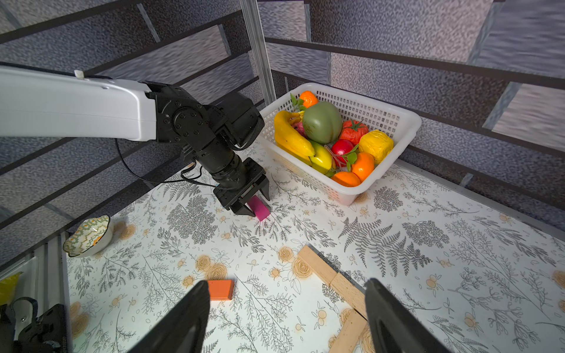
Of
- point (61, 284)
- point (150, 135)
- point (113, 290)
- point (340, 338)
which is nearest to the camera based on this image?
point (150, 135)

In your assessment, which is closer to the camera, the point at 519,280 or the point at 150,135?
the point at 150,135

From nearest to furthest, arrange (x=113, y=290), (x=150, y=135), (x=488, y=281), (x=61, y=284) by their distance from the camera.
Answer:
1. (x=150, y=135)
2. (x=488, y=281)
3. (x=113, y=290)
4. (x=61, y=284)

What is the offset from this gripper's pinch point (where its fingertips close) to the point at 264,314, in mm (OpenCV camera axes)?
(-36, 167, 243)

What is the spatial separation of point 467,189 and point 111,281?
0.785 m

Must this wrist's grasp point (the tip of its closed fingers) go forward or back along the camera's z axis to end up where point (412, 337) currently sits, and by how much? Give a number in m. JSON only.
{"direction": "back", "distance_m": 0.032}

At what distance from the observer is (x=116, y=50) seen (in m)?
0.455

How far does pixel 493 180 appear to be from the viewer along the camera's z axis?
40.4 cm

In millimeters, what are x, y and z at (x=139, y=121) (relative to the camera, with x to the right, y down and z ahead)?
(-170, -62, 231)

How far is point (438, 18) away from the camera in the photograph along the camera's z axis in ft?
1.092

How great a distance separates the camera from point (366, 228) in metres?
0.403

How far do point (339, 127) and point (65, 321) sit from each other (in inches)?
27.13

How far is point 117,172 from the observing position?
0.564m

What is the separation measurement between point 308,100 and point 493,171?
0.438 meters

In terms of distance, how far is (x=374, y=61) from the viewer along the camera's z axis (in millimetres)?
449

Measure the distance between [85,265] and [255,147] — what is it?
49.8 centimetres

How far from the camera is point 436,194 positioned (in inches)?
16.71

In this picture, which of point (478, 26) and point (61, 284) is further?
point (61, 284)

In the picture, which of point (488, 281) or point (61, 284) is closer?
point (488, 281)

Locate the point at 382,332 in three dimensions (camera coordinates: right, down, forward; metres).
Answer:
(0.040, 0.059, 0.081)

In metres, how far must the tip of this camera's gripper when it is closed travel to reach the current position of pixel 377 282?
0.042

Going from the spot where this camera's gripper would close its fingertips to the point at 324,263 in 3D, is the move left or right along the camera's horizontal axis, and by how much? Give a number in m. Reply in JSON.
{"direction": "right", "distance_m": 0.070}

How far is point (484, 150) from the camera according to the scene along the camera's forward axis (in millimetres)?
388

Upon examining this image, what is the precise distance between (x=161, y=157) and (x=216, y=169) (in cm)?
39.7

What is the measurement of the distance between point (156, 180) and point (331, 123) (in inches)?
22.51

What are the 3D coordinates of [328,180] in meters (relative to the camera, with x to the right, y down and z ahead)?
(0.078, 0.005, 0.357)

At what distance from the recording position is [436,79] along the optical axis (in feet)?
1.253
